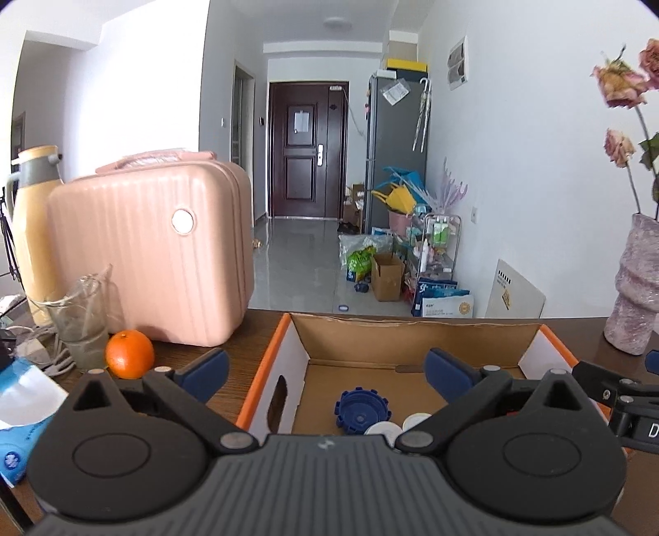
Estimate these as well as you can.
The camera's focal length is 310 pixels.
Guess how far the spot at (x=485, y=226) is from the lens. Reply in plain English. About 1.49 m from the camera.
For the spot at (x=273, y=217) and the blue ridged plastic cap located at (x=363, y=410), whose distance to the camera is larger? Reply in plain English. The spot at (x=273, y=217) is farther.
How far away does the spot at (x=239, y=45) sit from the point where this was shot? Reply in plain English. 2.66 m from the camera.
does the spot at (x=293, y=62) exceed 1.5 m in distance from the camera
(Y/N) Y
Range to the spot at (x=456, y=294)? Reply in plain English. The depth is 1.68 m.
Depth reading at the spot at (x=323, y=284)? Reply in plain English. Estimated at 2.54 m.
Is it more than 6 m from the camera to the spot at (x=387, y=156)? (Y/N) N
